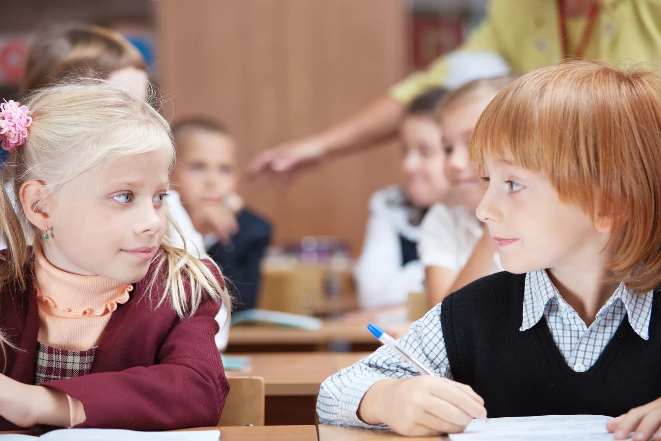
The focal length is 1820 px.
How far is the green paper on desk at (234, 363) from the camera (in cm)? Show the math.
Edge pixels: (222, 362), (250, 364)
True size ≈ 3.3 cm
Size in pixels = sqrt((250 - 222)^2 + (364 - 362)^2) = 28 px
Depth = focal length * true size / size in pixels = 1820 * 3.3 / 28 = 214.5 cm
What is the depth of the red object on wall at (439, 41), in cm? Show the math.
Edge pixels: (419, 12), (419, 68)
True size ≈ 17.6 cm
Size in pixels = 68 - 12 = 56 px
Depth = focal length * true size / size in pixels = 1820 * 17.6 / 56 = 572.0 cm
